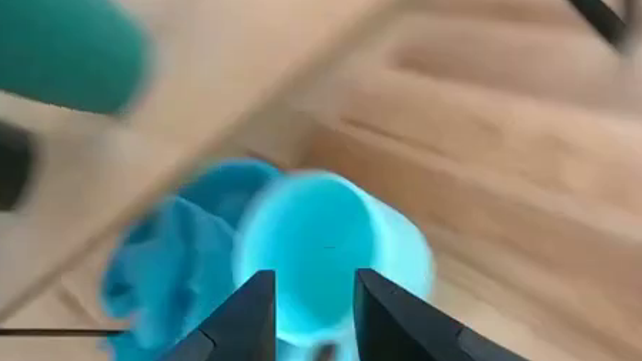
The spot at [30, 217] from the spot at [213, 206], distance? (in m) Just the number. 0.146
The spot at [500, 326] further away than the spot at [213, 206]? no
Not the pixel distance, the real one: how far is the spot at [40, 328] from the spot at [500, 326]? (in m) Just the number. 0.479
